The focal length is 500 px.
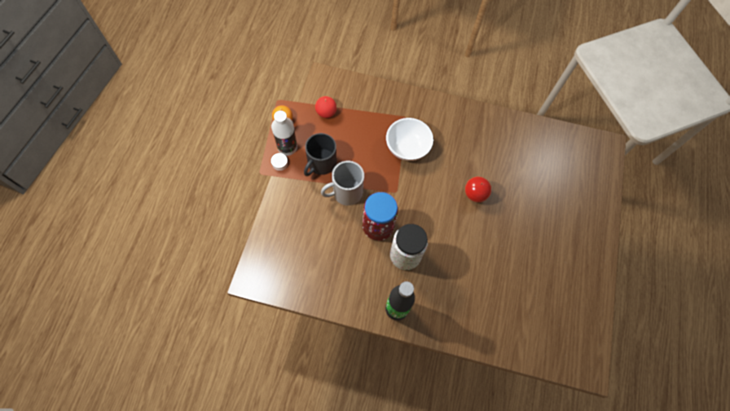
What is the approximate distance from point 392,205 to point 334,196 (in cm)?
22.0

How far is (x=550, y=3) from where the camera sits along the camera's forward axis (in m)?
2.517

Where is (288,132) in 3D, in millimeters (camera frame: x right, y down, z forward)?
(-204, -195, 1338)

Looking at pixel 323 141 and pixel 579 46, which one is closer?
pixel 323 141

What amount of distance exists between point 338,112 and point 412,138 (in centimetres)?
23.7

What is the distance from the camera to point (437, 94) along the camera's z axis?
153.9 centimetres

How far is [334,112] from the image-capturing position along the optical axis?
4.818 feet

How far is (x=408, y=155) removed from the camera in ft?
4.756

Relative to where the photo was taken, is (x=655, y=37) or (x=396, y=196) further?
(x=655, y=37)

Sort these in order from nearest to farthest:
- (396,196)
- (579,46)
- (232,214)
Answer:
(396,196)
(579,46)
(232,214)

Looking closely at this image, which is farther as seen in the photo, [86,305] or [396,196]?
[86,305]

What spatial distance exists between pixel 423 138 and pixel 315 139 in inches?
12.38

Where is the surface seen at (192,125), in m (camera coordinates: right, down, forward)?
(-0.753, -0.347, 2.188)

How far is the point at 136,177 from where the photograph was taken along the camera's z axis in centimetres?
208.7

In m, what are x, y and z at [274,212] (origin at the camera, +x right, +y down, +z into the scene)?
(-0.247, 0.019, 1.376)

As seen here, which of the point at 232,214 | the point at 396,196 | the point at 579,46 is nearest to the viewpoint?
the point at 396,196

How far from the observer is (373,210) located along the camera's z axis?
1.234m

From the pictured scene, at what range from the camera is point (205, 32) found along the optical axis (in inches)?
93.80

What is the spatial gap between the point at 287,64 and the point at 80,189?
1035mm

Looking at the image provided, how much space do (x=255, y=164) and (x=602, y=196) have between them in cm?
134.8

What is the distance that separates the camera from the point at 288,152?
1.423 meters

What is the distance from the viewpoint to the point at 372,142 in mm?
1468

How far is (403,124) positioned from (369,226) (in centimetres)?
35.9
